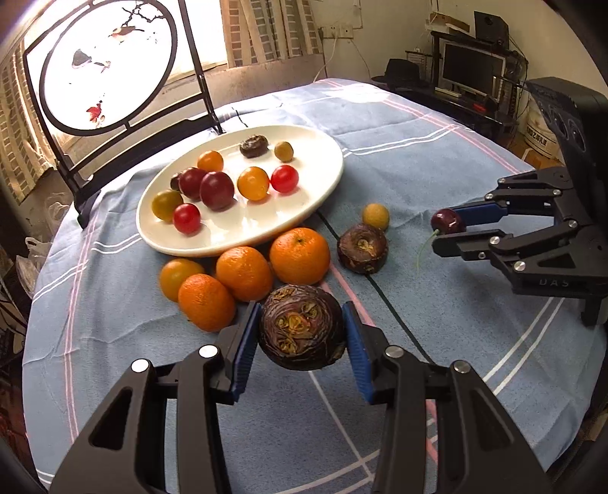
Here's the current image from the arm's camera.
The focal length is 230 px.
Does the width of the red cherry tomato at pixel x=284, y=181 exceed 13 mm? yes
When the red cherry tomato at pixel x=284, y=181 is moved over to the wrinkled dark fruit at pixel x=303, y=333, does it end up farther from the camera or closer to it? closer
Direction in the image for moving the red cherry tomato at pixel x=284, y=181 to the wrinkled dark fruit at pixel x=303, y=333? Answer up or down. down
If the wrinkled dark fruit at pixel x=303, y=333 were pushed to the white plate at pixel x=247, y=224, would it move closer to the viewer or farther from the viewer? farther
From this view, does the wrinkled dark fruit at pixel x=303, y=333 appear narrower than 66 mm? yes
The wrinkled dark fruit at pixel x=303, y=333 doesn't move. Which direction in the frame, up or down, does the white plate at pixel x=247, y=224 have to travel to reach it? down
